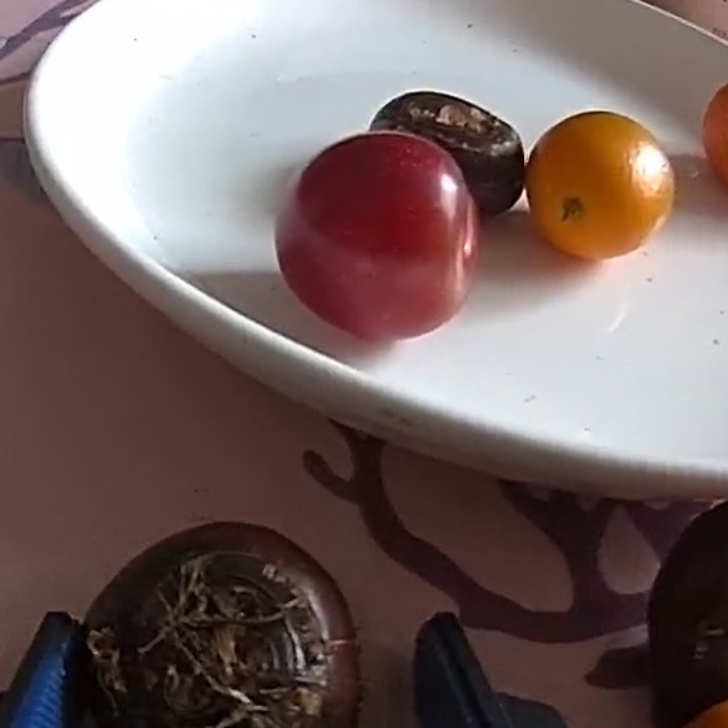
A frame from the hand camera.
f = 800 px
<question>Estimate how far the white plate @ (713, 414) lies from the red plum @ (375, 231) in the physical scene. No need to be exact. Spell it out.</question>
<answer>nine centimetres</answer>
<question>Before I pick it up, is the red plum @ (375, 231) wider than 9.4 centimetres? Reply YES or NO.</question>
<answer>NO</answer>
